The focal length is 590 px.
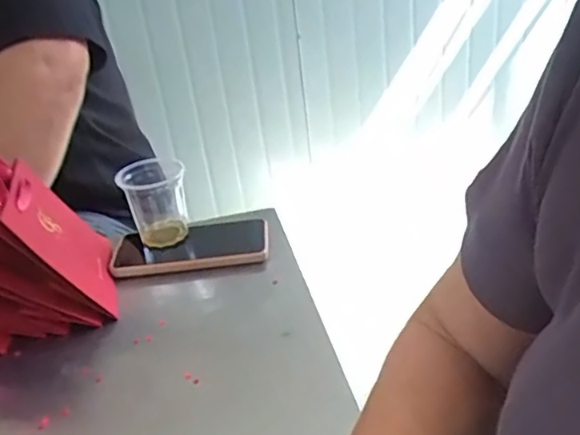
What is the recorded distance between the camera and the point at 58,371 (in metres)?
0.501

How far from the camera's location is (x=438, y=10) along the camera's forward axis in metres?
2.055

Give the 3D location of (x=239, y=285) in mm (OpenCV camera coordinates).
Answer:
(-51, 69, 598)

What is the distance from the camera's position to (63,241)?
0.565 meters

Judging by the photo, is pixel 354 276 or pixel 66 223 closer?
pixel 66 223

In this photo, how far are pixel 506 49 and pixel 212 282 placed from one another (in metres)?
1.878

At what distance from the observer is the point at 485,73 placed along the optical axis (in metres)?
2.151

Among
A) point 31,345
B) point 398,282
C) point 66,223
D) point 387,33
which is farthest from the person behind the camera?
point 398,282

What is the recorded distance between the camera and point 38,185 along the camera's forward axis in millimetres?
599

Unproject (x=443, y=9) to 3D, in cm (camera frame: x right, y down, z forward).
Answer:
(53.6, -72.4, 205.6)

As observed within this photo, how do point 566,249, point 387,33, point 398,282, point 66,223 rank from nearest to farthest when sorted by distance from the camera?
point 566,249 < point 66,223 < point 387,33 < point 398,282

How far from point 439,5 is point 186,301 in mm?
1794

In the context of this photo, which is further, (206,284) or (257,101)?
(257,101)

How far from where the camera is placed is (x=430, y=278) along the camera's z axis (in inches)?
90.79

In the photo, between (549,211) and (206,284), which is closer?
(549,211)

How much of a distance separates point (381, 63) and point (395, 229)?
2.039 ft

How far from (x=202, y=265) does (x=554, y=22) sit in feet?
6.602

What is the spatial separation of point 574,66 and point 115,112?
37.29 inches

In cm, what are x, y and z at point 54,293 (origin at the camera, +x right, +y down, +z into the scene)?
(-20.5, 6.6, 51.3)

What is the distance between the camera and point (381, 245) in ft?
7.401

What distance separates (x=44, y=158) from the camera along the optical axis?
2.680 ft

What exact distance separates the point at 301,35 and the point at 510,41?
0.756 meters

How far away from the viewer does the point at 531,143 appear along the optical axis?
26.0cm
